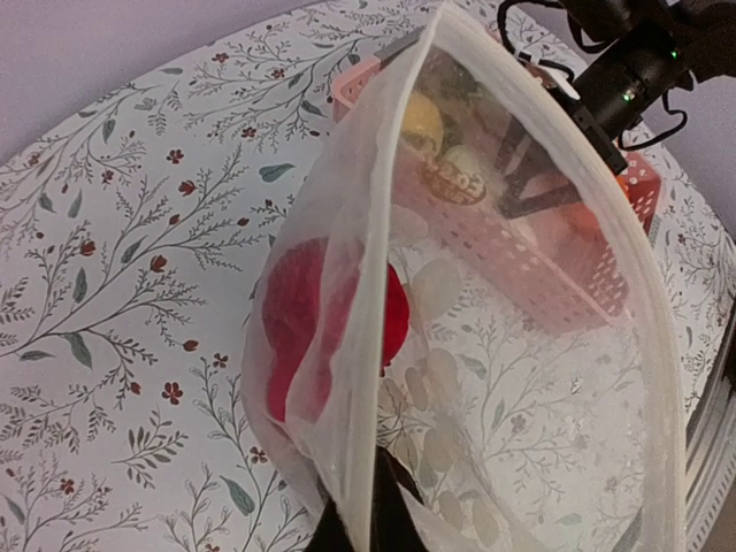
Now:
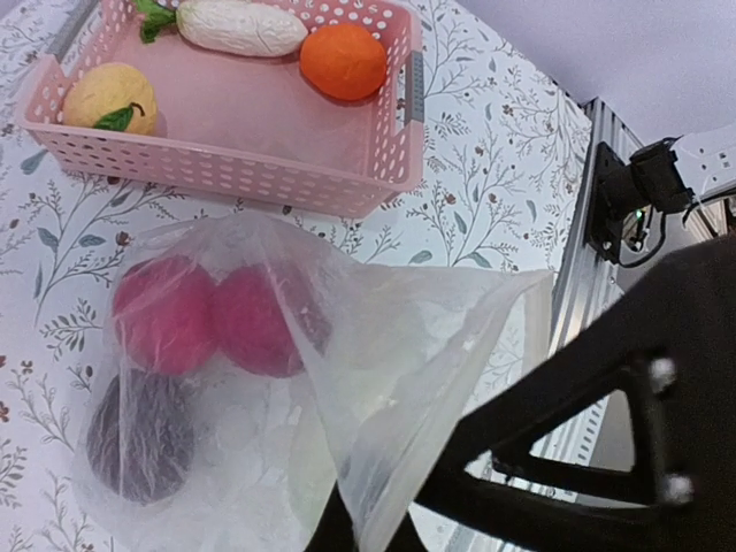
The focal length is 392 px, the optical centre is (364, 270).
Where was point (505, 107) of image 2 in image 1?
[680, 236]
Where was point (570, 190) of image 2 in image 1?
[720, 323]
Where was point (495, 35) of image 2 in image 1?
[675, 163]
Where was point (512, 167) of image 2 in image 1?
[680, 293]
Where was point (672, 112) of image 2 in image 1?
out of view
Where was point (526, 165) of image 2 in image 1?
[690, 293]
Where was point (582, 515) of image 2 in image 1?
on the gripper
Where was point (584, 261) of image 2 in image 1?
[721, 392]
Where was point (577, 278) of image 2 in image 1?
[713, 407]
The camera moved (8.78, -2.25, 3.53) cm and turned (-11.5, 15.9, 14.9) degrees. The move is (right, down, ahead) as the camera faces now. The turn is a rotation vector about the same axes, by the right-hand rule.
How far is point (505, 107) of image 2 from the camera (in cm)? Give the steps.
Same point in image 1: (680, 236)
Lens distortion: too large to triangulate
Depth ≈ 44.9 cm
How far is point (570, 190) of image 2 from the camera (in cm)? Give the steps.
Same point in image 1: (720, 323)
Lens distortion: too large to triangulate
Depth ≈ 45.7 cm
